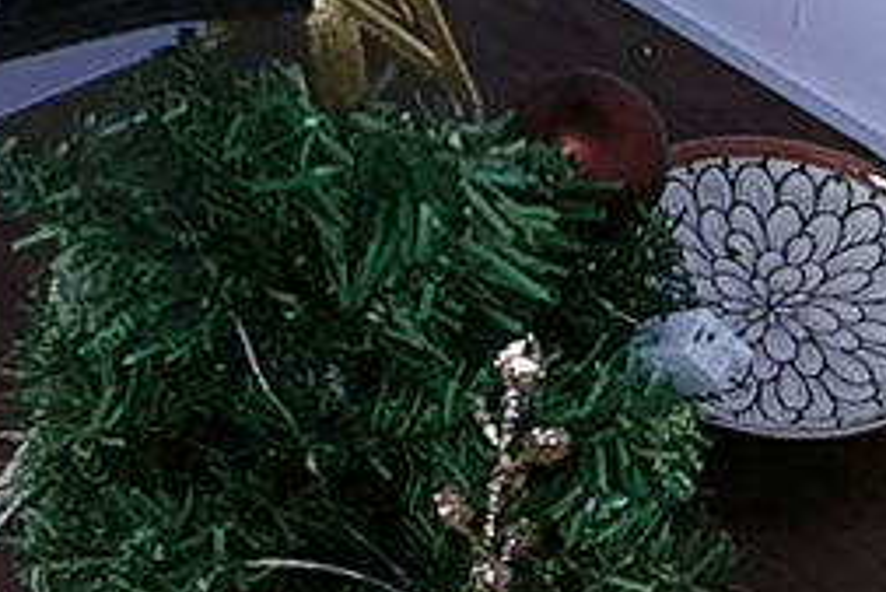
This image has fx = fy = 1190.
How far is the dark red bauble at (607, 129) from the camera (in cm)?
33.3
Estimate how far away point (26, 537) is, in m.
0.237
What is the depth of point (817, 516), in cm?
49.1
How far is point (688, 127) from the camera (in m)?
0.716
